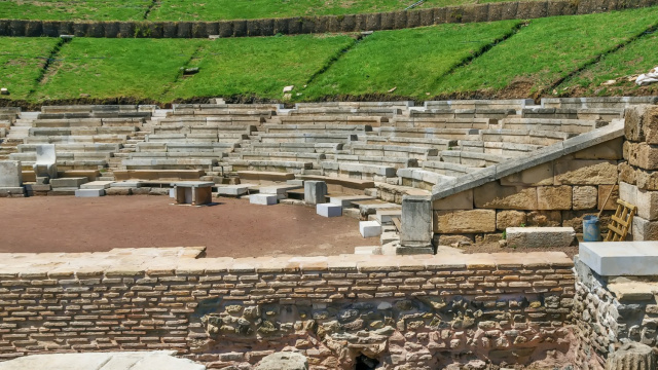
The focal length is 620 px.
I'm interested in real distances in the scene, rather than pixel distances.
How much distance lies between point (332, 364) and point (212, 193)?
10.1 meters

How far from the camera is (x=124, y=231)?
43.4ft

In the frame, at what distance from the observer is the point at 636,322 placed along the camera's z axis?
7.18m

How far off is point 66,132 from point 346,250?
606 inches

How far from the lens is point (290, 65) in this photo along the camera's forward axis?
28750 mm

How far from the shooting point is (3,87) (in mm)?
26062

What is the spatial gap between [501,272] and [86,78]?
24286 mm

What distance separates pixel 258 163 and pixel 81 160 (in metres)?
6.17

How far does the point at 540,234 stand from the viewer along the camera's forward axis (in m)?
9.68

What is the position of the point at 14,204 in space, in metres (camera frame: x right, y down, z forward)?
(-8.62, 0.52, 17.12)

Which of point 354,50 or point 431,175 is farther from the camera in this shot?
point 354,50

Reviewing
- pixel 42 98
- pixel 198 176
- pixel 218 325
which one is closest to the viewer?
pixel 218 325

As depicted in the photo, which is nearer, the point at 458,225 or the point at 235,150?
the point at 458,225

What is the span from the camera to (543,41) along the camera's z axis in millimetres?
23797

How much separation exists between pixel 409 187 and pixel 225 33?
22026 millimetres

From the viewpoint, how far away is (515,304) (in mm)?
8406

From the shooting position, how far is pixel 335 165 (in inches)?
699

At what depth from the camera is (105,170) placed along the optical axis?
66.6ft

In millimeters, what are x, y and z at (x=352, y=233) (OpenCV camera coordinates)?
(465, 981, 12539)

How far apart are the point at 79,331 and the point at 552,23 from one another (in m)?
23.9

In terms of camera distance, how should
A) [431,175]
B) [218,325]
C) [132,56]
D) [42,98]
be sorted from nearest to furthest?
1. [218,325]
2. [431,175]
3. [42,98]
4. [132,56]

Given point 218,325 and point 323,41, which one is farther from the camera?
point 323,41

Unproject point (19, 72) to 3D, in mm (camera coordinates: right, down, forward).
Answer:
(-13794, -5010, 27766)
